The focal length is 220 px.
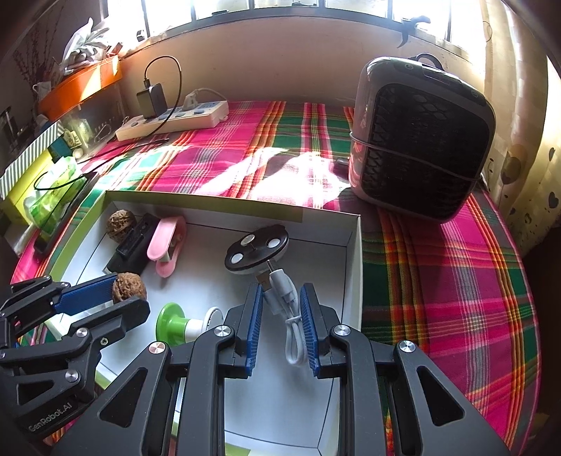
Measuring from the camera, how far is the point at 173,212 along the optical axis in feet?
0.55

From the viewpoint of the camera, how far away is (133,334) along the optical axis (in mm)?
118

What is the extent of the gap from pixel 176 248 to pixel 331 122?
296mm

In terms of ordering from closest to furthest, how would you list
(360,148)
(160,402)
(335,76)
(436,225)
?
(160,402), (360,148), (436,225), (335,76)

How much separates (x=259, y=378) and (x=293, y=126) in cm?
31.4

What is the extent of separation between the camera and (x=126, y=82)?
1.189 feet

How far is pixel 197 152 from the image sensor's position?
25.2cm

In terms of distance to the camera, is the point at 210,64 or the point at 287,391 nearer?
the point at 287,391

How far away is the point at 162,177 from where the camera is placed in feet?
0.74

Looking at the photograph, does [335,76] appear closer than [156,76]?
Yes

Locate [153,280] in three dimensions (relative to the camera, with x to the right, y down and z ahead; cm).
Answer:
(-9.7, 3.5, 14.5)

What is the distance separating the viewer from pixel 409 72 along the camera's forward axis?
0.295ft

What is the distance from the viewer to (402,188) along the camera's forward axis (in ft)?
0.49

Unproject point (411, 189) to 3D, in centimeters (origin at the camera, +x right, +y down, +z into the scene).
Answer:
(10.5, -3.6, 14.6)

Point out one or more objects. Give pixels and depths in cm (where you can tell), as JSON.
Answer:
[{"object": "coiled white USB cable", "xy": [286, 298]}, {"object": "pink-green plaid cloth", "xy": [456, 280], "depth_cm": 13.4}, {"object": "pink-and-black heater", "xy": [417, 136], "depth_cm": 11.6}, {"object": "white power strip", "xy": [175, 119], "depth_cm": 30.1}]

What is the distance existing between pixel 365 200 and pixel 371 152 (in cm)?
4.8

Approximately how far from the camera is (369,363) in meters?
0.06
